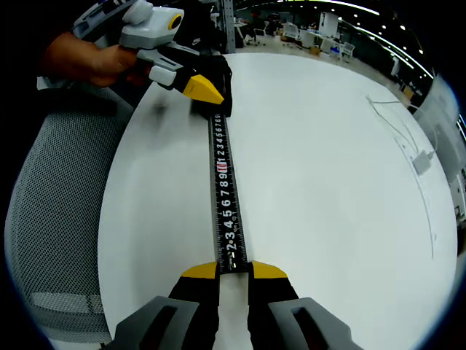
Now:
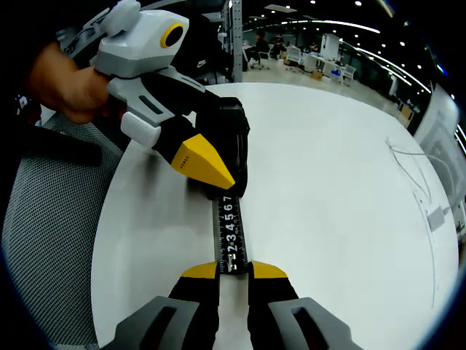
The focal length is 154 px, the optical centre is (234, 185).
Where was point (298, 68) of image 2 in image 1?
[296, 44]
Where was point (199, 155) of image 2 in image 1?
[201, 83]
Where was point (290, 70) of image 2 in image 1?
[287, 46]
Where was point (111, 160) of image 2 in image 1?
[124, 114]
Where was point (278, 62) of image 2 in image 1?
[275, 38]
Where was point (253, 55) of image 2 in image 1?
[248, 32]
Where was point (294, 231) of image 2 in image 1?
[270, 135]
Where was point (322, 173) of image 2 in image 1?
[295, 105]
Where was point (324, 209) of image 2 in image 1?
[295, 124]
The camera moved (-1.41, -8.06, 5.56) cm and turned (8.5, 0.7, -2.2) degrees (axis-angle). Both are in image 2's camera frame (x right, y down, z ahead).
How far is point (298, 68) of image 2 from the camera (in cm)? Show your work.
Match in image 1: (296, 44)
Lens distortion: too large to triangulate
Depth by eye ≈ 309.6 cm
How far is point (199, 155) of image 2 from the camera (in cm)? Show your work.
Match in image 1: (201, 83)
Lens distortion: too large to triangulate
Depth by eye ≈ 11.3 cm
